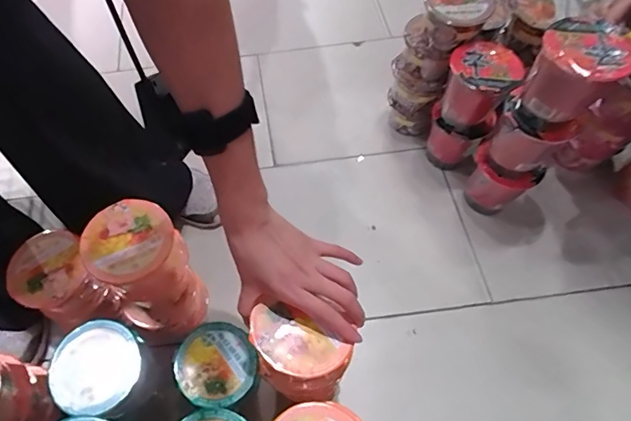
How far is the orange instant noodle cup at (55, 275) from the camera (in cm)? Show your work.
Endpoints: (26, 240), (81, 324)
Physical size ≈ 13.3 cm
Apparent size = √((81 − 26)² + (324 − 240)²) = 100 px
Focal length ≈ 450 px
Distance = focal length × physical size / apparent size = 450 × 13.3 / 100 = 59.9 cm
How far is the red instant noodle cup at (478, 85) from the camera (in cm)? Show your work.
Endpoints: (442, 119), (512, 50)
Physical size ≈ 14.9 cm
Apparent size = √((512 − 442)² + (119 − 50)²) = 98 px
Distance = focal length × physical size / apparent size = 450 × 14.9 / 98 = 68.4 cm
